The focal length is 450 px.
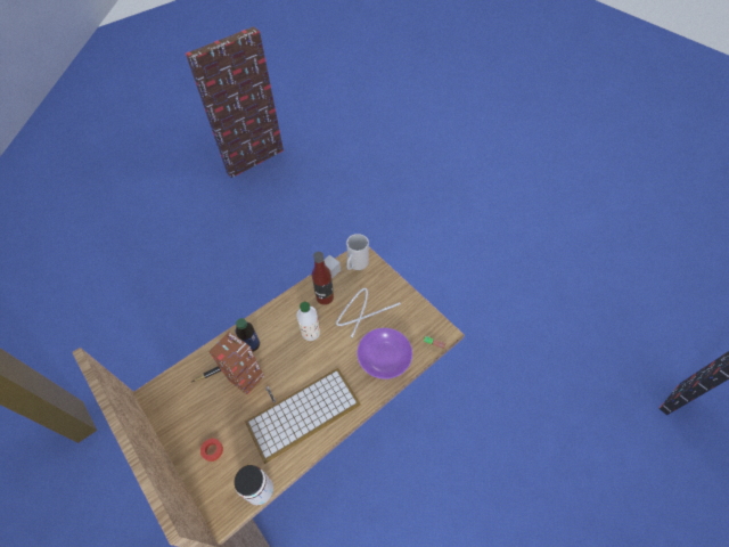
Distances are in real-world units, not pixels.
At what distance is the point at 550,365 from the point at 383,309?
4.178 ft

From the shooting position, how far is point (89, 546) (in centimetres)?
188.1

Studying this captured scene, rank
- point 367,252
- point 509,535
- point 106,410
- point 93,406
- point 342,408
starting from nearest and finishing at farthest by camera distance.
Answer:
point 106,410
point 342,408
point 367,252
point 509,535
point 93,406

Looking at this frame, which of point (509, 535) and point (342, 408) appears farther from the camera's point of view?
point (509, 535)

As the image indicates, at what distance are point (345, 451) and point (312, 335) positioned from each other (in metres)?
0.94

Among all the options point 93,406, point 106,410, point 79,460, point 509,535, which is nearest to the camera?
point 106,410

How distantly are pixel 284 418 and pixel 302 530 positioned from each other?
0.93m

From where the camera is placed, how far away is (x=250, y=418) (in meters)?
1.27

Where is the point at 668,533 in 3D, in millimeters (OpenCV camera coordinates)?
(1262, 1082, 1883)

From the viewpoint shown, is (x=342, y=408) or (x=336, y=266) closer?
(x=342, y=408)

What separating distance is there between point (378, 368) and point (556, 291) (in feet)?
5.28

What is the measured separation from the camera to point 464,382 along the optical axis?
226.7cm

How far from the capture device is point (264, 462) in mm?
1203

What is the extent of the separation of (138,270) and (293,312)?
1.64 m

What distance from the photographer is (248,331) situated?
4.318 ft

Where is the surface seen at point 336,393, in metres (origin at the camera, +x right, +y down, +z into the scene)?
(-0.080, 0.346, 1.303)

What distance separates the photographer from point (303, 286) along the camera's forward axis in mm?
1534

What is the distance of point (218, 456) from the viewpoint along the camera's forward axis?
3.974 feet

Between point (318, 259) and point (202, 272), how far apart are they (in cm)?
158.6

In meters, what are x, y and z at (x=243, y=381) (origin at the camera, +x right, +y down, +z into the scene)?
(-0.336, 0.298, 1.254)

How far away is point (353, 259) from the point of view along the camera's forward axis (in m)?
1.52

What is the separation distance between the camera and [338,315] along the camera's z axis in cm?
147.0
